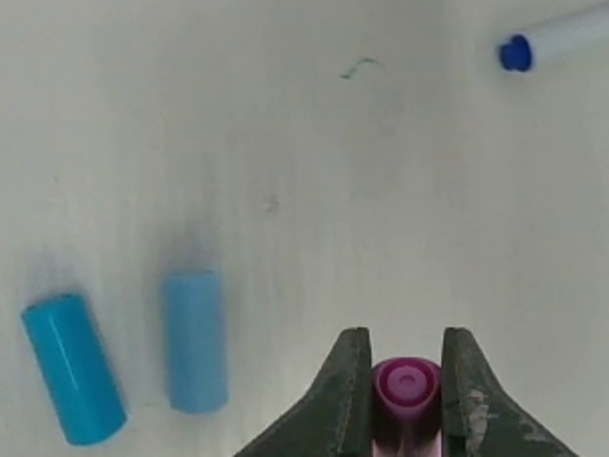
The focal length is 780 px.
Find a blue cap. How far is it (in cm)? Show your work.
Pixel: (82, 388)
Opposite edges: (50, 300), (102, 440)
Size in the image = √((102 − 50)² + (440 − 300)²) = 149 px
Real size ≈ 3.1 cm
Distance from the camera = focal length × real size / size in the image = 780 × 3.1 / 149 = 16.2 cm
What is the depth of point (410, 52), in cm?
19.0
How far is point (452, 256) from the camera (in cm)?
20.0
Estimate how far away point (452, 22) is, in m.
0.194
